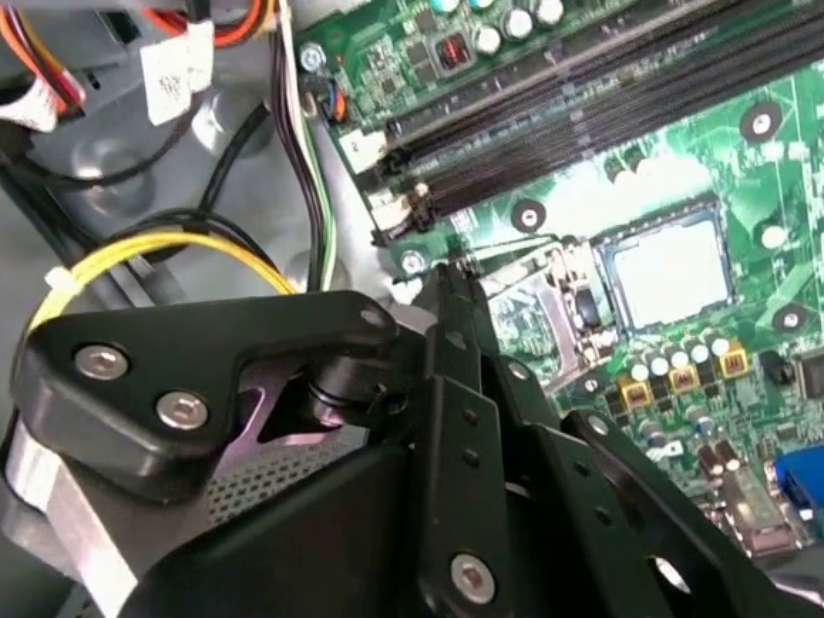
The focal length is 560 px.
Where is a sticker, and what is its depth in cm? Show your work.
Pixel: (165, 74)
Edges: (163, 40), (173, 117)
Span in pixels = sqrt((173 - 163)^2 + (117 - 40)^2) = 78 px
Actual span: about 1.3 cm
Distance = focal length * actual span / span in pixels = 560 * 1.3 / 78 = 9.3 cm
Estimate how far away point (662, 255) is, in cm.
19.1
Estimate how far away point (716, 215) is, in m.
0.185
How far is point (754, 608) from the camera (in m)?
0.083
